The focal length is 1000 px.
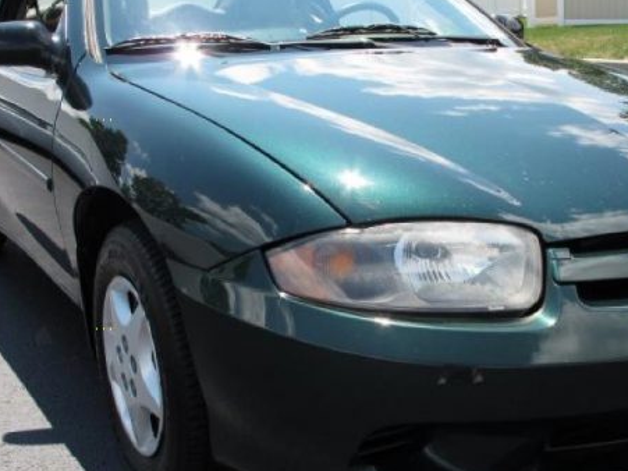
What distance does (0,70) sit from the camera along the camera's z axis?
12.6 feet

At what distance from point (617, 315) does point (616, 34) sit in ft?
58.7

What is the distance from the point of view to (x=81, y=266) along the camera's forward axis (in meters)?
2.98

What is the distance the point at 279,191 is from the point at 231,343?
1.09ft

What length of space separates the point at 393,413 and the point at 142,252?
0.84 meters

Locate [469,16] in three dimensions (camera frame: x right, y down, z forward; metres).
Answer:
(0.60, -0.84, 3.82)

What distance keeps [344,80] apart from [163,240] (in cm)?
76

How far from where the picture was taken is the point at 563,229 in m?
2.01

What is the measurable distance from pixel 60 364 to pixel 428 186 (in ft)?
6.83

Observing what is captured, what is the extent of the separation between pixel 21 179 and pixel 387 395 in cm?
208

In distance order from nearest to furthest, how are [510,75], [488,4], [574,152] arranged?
[574,152] < [510,75] < [488,4]

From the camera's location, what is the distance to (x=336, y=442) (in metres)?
1.96

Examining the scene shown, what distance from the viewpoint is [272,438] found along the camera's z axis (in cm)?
206

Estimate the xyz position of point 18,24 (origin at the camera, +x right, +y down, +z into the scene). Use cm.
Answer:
(-94, -67, 327)

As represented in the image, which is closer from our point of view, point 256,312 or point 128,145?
point 256,312

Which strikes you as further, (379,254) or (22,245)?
(22,245)

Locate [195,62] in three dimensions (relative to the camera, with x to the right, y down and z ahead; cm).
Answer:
(-35, -51, 298)

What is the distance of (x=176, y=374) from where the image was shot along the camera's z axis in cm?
231

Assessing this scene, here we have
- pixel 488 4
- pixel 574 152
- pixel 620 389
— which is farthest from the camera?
pixel 488 4

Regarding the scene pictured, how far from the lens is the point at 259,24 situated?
11.1ft

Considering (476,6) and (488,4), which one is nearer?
(476,6)

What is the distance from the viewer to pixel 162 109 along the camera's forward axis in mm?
2593

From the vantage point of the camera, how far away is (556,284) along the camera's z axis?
1941 mm
